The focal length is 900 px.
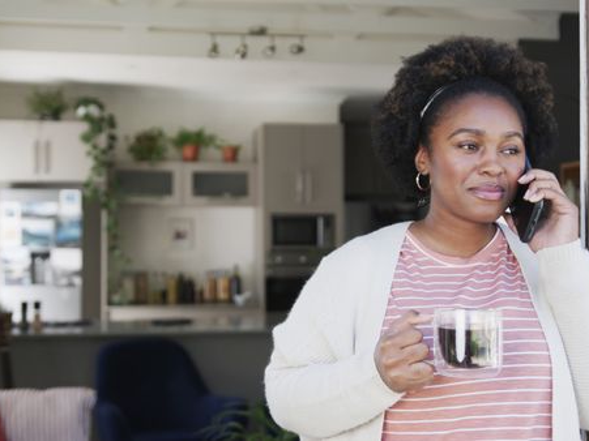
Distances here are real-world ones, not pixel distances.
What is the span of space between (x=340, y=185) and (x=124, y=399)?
11.4 feet

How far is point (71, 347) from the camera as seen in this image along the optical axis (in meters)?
5.03

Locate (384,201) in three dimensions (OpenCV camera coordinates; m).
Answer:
(0.81, -0.17, 8.16)

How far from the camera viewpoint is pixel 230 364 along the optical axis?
201 inches

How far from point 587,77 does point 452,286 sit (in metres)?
0.39

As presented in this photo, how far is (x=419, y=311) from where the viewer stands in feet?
4.35

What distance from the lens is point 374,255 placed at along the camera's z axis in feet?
4.50

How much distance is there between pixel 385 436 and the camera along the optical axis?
1.29 m

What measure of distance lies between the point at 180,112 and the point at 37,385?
133 inches

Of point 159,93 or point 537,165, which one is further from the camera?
point 159,93

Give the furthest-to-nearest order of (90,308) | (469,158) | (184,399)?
(90,308) > (184,399) > (469,158)

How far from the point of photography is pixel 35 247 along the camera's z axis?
6.77 m

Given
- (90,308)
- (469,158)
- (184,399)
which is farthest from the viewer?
(90,308)

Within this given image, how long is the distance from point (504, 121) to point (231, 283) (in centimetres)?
630

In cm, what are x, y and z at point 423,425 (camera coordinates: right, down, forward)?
(18, 29, 128)

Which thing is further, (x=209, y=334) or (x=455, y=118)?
(x=209, y=334)

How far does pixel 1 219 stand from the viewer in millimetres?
6731

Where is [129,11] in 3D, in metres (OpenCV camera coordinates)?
(-0.99, -1.26, 5.40)

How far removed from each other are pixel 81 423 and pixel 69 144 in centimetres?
385

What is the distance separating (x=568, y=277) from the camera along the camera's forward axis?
128 centimetres

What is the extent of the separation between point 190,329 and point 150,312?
226 centimetres

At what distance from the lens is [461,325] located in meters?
1.22
